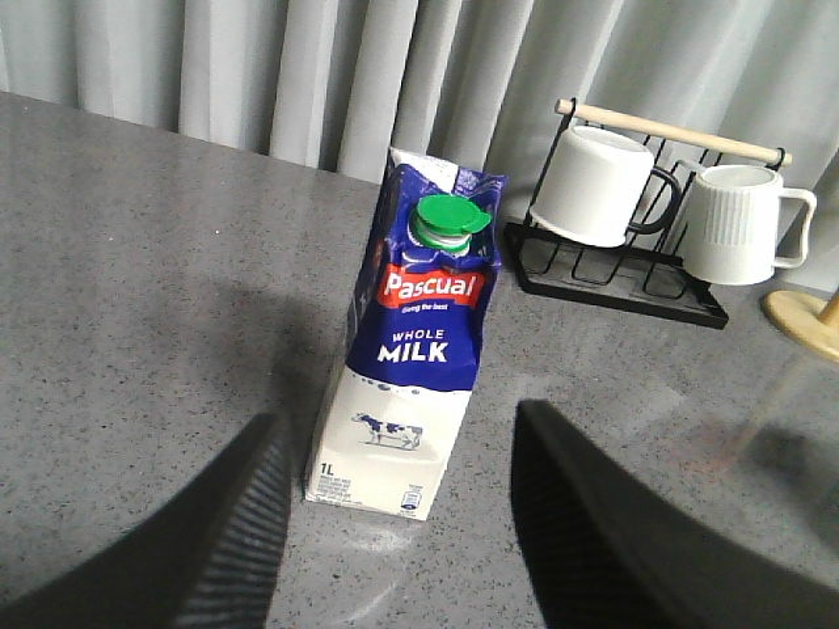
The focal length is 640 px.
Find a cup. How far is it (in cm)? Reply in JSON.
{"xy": [598, 173], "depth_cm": 57.7}
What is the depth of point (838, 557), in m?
0.442
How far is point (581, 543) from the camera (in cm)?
8.3
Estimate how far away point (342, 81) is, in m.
0.748
